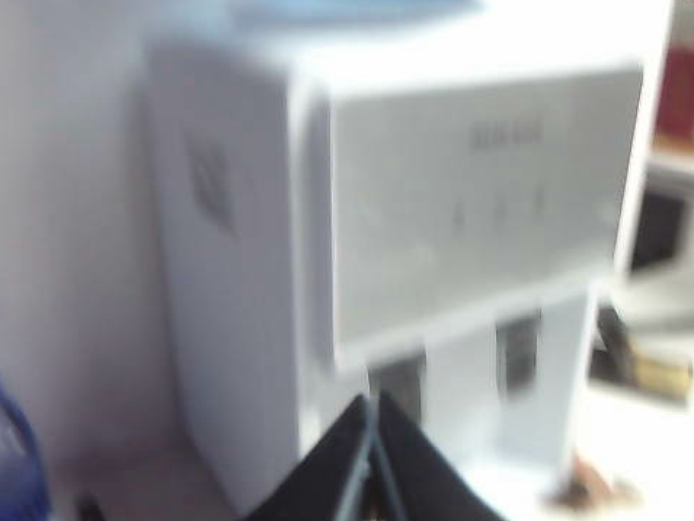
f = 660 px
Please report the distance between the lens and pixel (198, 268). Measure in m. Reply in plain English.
Close to 0.495m.
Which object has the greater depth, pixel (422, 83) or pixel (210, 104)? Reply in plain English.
It's pixel (210, 104).
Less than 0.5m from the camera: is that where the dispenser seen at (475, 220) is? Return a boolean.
True
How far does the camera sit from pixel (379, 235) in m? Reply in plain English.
The camera is 0.343m from pixel (379, 235).
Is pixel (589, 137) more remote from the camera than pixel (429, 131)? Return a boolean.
True
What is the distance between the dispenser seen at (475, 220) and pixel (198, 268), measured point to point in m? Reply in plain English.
I get 0.220m.
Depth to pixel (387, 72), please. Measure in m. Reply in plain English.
That's 0.319m.
